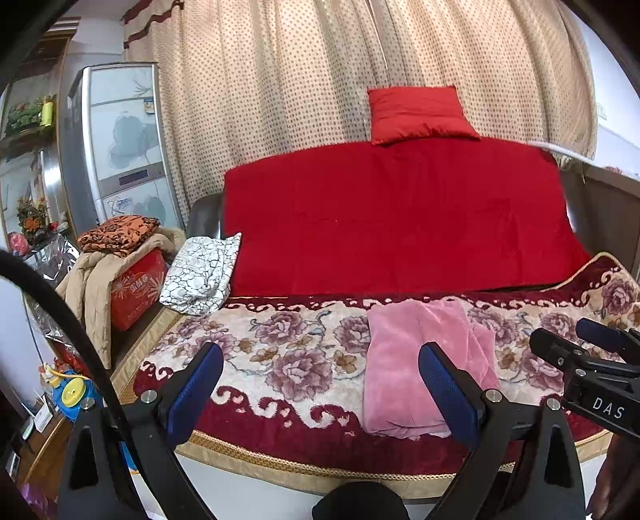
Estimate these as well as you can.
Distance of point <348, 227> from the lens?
76.2 cm.
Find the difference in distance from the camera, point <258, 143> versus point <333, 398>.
62.3 cm.
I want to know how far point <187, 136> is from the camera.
101.2 cm.
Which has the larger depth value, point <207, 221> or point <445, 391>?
Point <207, 221>.
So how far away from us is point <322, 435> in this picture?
33.7 cm.
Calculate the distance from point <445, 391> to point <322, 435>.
33.4 cm.
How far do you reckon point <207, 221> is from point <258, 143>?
44.2 cm.
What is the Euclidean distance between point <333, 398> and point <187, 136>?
134.7 cm.
